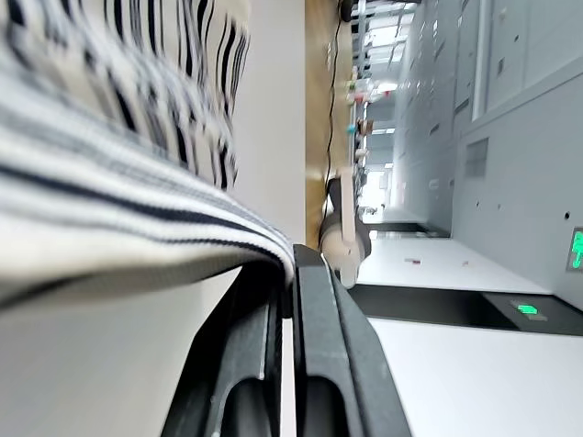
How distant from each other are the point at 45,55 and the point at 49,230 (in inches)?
2.18

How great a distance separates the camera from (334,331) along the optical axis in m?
0.06

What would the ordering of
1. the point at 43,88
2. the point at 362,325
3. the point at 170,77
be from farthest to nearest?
the point at 170,77 → the point at 43,88 → the point at 362,325

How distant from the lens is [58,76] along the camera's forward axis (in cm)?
8.6

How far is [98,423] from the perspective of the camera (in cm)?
10.4

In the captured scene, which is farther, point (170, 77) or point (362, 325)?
point (170, 77)

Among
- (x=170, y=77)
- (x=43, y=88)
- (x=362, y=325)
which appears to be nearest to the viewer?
(x=362, y=325)

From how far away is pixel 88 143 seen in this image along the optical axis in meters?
0.08

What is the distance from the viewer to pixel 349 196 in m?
0.60

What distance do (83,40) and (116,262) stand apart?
7.4 cm

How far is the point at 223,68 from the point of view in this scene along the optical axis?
0.17 m

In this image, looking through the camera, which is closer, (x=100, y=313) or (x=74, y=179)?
(x=74, y=179)

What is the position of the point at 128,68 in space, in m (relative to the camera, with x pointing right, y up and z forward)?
(-0.060, 0.055, 0.106)

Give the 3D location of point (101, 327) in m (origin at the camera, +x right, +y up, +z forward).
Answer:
(-0.074, -0.042, 0.106)

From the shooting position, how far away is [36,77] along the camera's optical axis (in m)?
0.08

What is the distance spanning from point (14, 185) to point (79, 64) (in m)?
0.05

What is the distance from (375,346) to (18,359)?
0.10 meters

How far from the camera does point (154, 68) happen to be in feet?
0.39

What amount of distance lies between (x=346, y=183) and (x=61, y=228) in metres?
0.59

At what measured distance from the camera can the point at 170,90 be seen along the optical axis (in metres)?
0.12

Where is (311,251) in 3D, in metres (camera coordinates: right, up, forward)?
(0.006, -0.010, 0.085)

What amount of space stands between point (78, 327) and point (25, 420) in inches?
1.18

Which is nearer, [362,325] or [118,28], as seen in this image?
[362,325]
